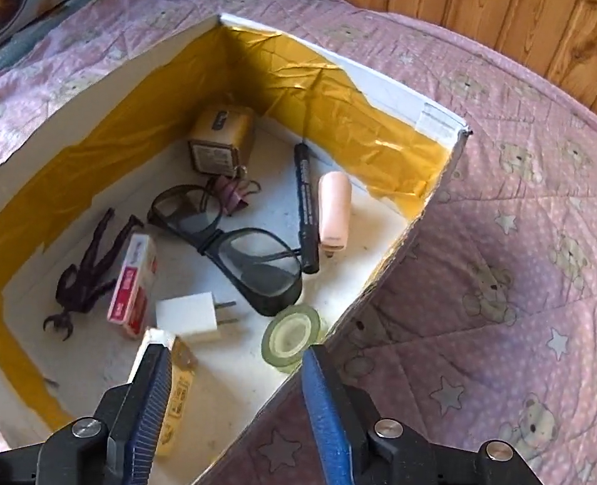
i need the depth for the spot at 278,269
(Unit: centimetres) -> roughly 29 cm
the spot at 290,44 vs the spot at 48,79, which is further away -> the spot at 48,79
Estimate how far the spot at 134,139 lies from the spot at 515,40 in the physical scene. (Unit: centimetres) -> roughly 55 cm
